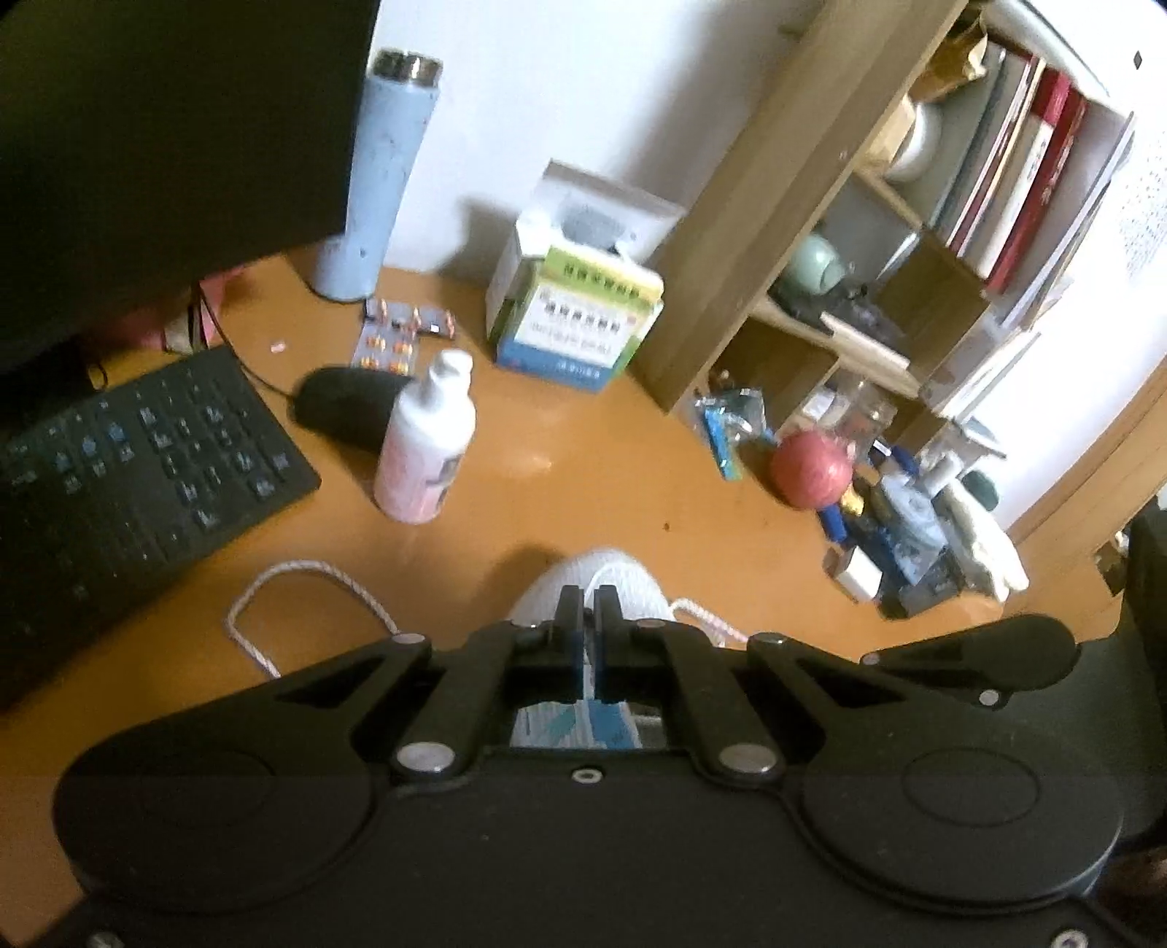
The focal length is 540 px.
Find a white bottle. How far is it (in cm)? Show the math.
Pixel: (431, 423)
Opposite edges: (390, 418), (464, 450)
Size in pixels = sqrt((464 - 390)^2 + (450 - 418)^2) = 81 px
Actual size: about 4.3 cm
Distance from the camera = focal length * actual size / size in pixels = 540 * 4.3 / 81 = 28.7 cm
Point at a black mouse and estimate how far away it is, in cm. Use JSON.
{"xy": [346, 402], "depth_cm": 32.3}
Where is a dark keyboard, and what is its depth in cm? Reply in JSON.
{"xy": [131, 485], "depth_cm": 21.1}
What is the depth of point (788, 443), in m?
0.505
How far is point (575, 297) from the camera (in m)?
0.416
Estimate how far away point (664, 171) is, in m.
0.504
